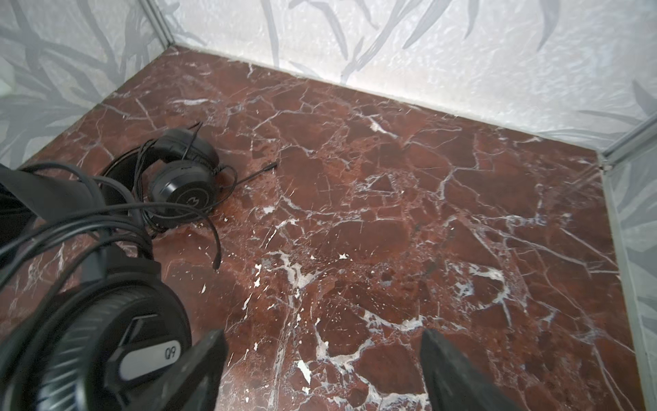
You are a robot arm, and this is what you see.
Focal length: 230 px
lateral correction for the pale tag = left
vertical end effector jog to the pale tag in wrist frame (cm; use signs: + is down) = +3.9
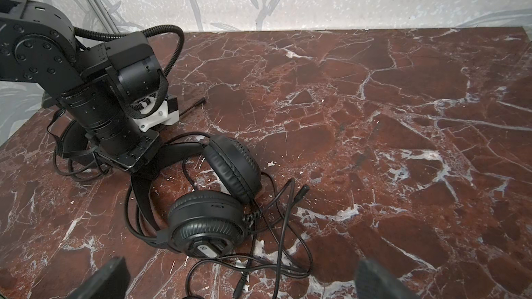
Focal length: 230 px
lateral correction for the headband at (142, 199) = left
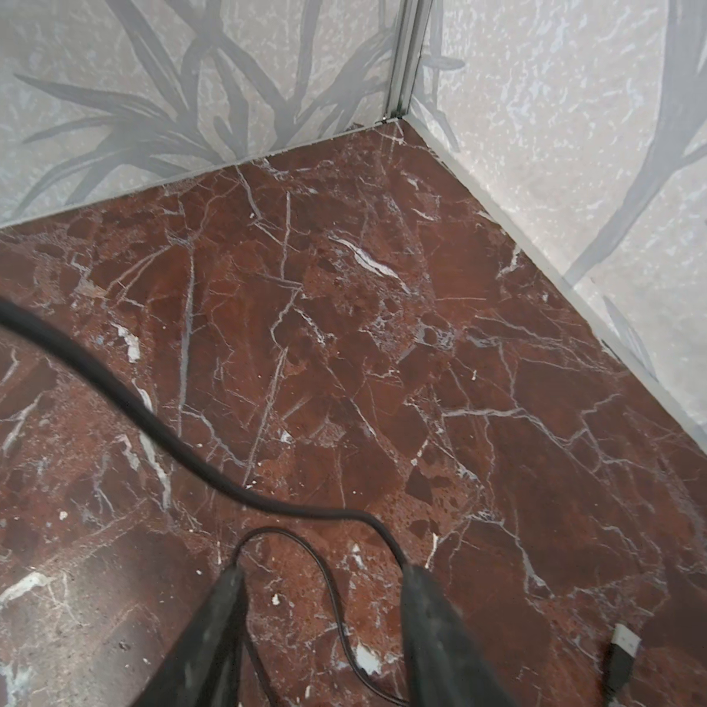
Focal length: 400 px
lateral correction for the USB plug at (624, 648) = right
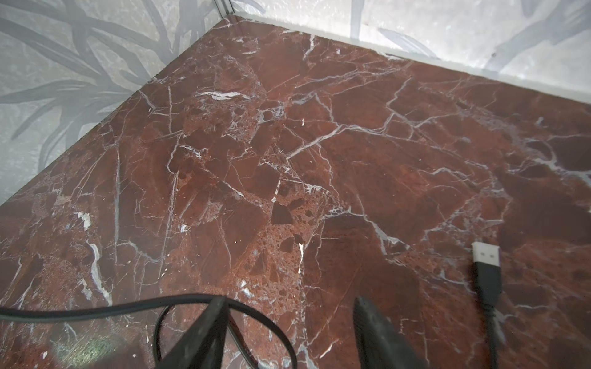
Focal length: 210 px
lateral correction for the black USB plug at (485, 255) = right
